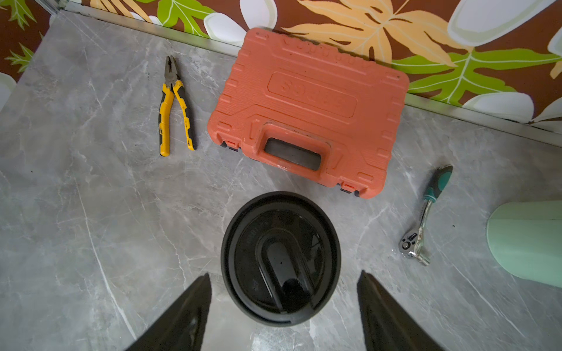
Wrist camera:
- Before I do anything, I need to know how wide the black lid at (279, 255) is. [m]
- ~0.087 m
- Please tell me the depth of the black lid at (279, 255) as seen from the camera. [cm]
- ~13.3 cm
